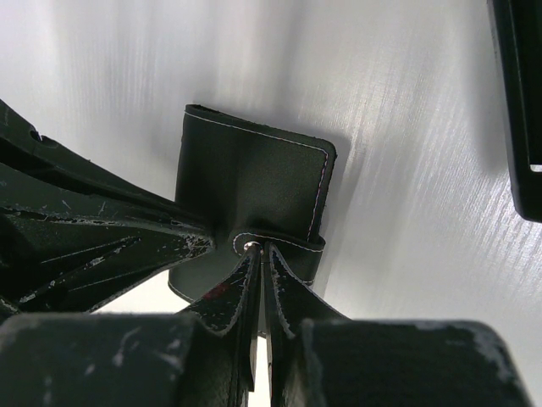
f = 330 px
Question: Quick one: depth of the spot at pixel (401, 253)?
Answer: 14.2 cm

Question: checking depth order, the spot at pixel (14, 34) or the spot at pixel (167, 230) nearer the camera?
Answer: the spot at pixel (167, 230)

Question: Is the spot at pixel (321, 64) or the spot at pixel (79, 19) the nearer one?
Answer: the spot at pixel (321, 64)

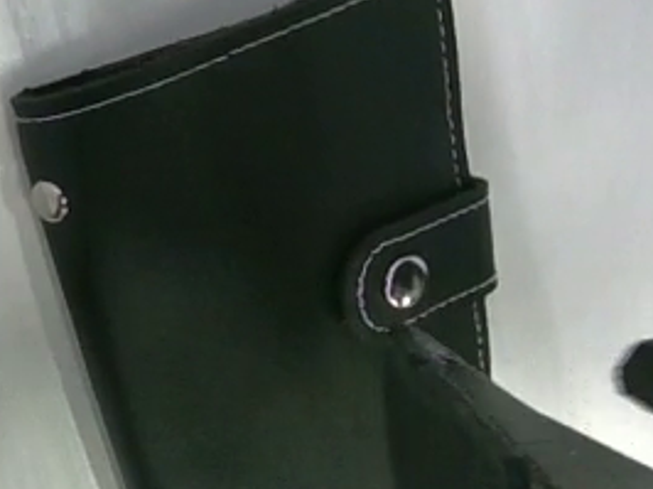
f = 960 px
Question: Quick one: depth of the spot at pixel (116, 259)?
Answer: 14.4 cm

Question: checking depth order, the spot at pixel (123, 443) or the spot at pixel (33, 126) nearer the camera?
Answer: the spot at pixel (33, 126)

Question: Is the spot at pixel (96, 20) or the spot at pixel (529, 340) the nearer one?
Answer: the spot at pixel (96, 20)

